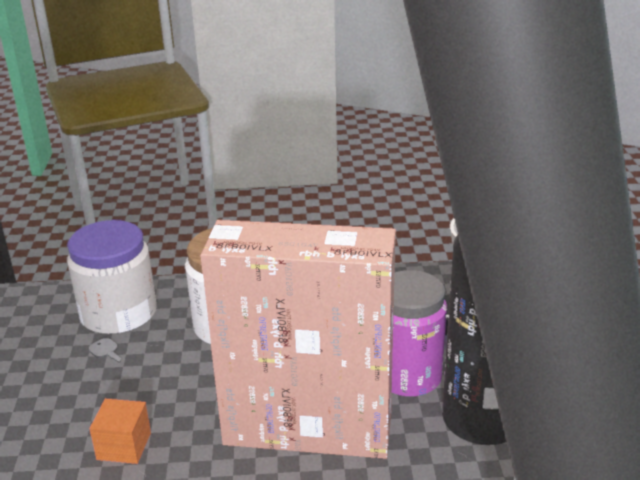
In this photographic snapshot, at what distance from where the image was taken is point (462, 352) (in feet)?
2.409

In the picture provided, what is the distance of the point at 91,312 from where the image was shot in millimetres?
907

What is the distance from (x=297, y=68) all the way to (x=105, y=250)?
206.5 cm

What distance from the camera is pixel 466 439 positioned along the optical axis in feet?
2.552

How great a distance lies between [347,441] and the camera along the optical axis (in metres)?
0.758

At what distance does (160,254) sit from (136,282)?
73.08 inches

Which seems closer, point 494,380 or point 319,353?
point 494,380

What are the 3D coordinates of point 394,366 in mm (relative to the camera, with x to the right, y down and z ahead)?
(70, 118, 809)

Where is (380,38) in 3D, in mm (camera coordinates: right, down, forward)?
(244, -813, 3489)

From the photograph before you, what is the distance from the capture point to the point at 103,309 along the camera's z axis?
2.954ft

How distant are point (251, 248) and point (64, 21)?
2.256 meters

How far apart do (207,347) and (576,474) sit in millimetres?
563

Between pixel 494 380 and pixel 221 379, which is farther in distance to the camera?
pixel 221 379

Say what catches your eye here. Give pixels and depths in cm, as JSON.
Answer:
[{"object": "key", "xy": [104, 349], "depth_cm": 89.9}, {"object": "block", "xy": [120, 431], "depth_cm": 74.7}]

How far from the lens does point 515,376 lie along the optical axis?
1.235 ft

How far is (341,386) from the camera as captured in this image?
28.55 inches

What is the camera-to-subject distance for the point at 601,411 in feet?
1.219
